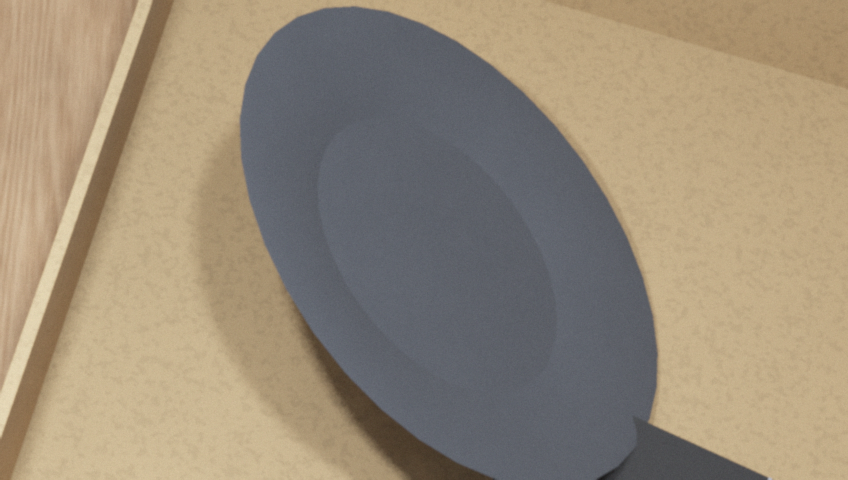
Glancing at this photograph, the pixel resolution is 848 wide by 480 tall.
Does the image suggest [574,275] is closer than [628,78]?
Yes

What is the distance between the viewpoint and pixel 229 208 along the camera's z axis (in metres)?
1.493

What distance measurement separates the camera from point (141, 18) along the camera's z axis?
4.567 ft

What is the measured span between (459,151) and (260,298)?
10.9cm

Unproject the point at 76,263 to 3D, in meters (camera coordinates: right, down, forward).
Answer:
(-0.142, 0.010, 1.398)

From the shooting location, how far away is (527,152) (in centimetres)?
150.7

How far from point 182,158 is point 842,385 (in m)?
0.308

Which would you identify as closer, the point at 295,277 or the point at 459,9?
the point at 295,277

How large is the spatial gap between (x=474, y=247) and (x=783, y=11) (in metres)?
0.233

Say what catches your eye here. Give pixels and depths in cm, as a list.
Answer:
- plate [448, 246]: 144.4 cm

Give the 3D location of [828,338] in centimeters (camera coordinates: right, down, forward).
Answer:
(18.0, 4.4, 152.0)

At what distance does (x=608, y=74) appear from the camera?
5.246ft

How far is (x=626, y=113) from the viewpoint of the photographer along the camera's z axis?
1.585 metres

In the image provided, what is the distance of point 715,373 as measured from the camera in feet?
4.895

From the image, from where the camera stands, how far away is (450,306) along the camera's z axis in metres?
1.424

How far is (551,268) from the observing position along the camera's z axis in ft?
4.874

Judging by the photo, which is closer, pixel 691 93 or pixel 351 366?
pixel 351 366

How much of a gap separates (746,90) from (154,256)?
0.316 m
